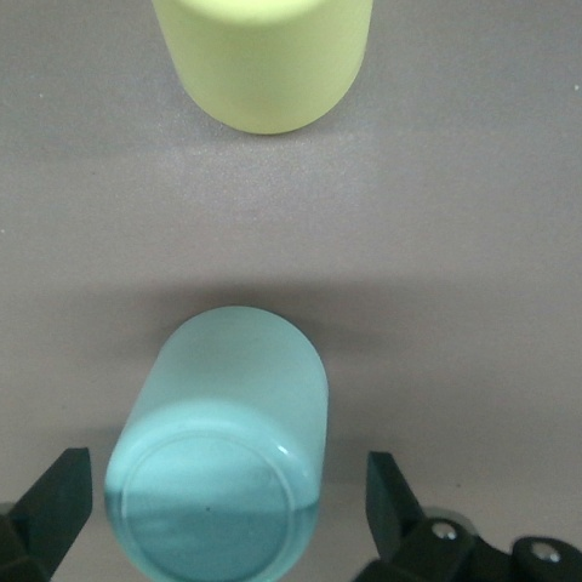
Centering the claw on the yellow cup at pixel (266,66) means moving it 0.4 inches to the right and 4.9 inches up.
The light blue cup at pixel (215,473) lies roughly 2.0 inches from the fingertips.
